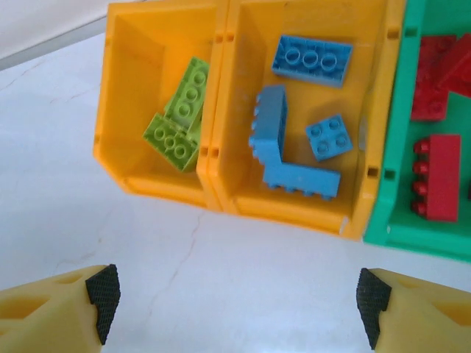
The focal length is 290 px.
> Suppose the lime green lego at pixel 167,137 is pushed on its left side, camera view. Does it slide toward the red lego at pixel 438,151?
yes
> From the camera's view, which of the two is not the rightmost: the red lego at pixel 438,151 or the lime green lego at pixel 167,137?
the lime green lego
